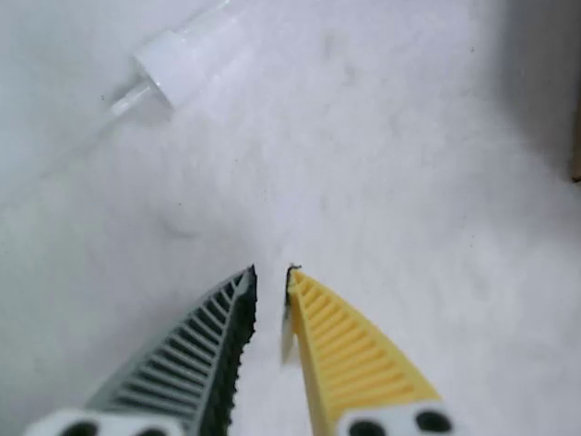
From where the camera stands, is the spot at pixel 514,406 or the spot at pixel 230,50 closer? Answer in JSON. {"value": "spot at pixel 514,406"}
The spot at pixel 203,419 or the spot at pixel 0,31, which one's closer? Answer in JSON. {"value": "spot at pixel 203,419"}
distance from camera to the spot at pixel 373,172, in cm? Roughly is fine. Answer in JSON. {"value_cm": 17}
